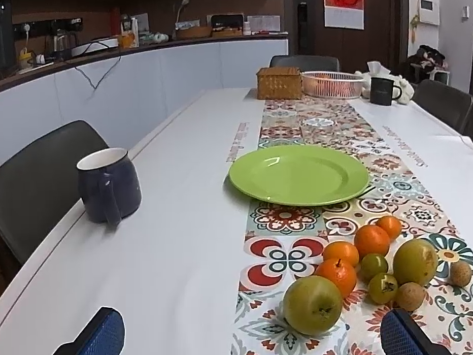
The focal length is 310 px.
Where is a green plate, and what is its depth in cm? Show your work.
Location: (294, 175)
Edge pixels: (228, 173), (369, 177)
Size in the image = sqrt((369 - 228)^2 + (177 - 173)^2) = 141 px
Physical size ≈ 21.7 cm
Depth = focal length * physical size / size in the image = 310 * 21.7 / 141 = 47.7 cm
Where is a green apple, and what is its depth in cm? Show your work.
Location: (313, 301)
Edge pixels: (291, 326), (334, 283)
Size in the image = sqrt((334 - 291)^2 + (326 - 283)^2) = 61 px
Physical size ≈ 4.8 cm
Depth = focal length * physical size / size in the image = 310 * 4.8 / 61 = 24.4 cm
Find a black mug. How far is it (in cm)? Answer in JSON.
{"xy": [383, 88], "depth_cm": 95.6}
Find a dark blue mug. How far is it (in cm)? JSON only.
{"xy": [107, 178], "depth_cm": 37.5}
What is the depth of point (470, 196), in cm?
44.0
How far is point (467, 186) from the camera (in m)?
0.47
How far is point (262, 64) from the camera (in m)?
1.93
